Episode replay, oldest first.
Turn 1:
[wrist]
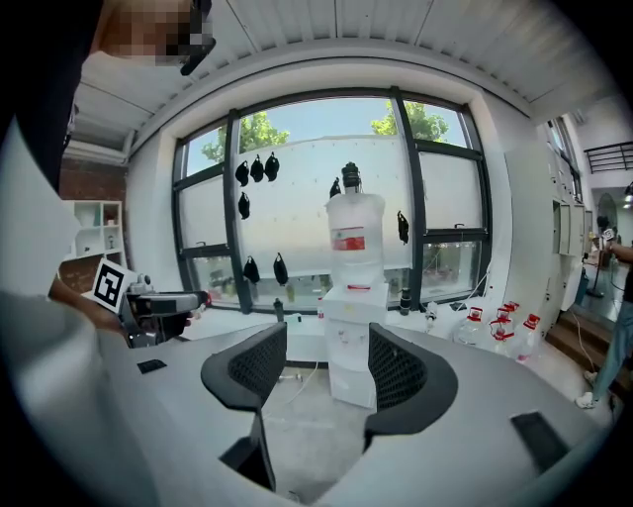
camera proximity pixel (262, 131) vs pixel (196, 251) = pixel (262, 131)
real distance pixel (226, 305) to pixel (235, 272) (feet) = 1.6
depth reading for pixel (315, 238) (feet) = 4.3
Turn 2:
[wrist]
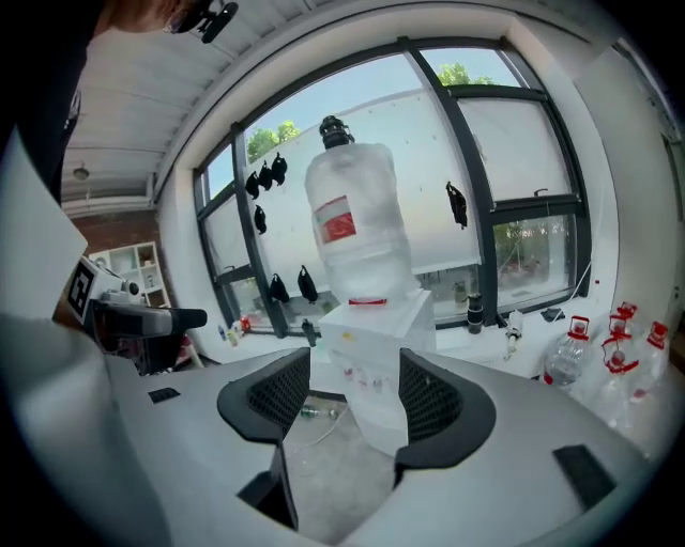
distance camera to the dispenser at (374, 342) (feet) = 1.2
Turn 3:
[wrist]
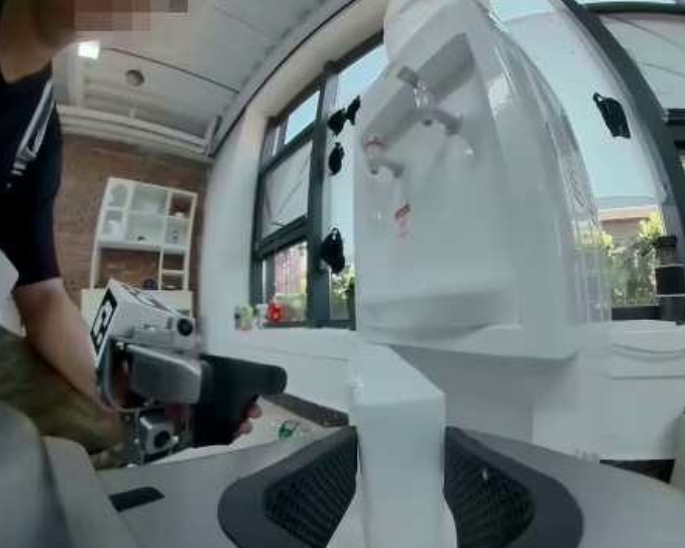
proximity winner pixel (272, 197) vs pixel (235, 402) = pixel (235, 402)
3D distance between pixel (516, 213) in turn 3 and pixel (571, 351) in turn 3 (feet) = 0.4
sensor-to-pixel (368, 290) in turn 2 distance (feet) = 1.4
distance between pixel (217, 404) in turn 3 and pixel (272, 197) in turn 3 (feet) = 7.0
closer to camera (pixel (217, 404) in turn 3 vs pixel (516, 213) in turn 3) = pixel (516, 213) in turn 3
